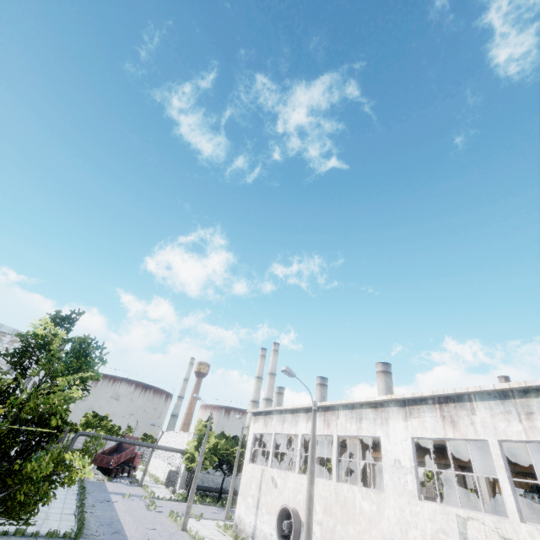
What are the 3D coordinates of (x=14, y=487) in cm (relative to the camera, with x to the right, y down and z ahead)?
(-742, 632, 785)

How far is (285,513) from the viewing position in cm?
1961

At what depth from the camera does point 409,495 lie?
1343 centimetres

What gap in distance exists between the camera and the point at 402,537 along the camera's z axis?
12.9m

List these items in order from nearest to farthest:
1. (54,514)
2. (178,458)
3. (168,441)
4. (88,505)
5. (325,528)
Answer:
(325,528), (54,514), (88,505), (178,458), (168,441)

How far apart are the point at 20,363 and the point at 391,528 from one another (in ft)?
58.9

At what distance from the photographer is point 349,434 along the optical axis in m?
17.9

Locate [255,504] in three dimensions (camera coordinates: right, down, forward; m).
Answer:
(-1.26, 20.02, 23.00)

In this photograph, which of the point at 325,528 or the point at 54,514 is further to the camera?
the point at 54,514

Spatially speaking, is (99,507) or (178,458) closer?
(99,507)

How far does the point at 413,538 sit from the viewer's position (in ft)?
41.3

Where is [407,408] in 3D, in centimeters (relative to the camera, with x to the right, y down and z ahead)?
(781, 786, 1529)

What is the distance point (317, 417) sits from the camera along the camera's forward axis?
21016mm

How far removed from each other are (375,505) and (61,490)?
108ft

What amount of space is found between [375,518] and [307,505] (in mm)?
4587

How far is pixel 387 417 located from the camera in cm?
1611

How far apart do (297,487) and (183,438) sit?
36.9 meters

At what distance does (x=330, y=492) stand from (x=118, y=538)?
14846 mm

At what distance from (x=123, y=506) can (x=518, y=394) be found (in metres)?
34.9

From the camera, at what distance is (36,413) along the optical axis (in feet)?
26.4

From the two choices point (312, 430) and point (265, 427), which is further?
point (265, 427)

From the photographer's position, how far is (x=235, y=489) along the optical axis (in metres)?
45.2

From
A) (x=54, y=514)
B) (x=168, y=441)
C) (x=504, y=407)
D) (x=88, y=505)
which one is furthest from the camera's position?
(x=168, y=441)
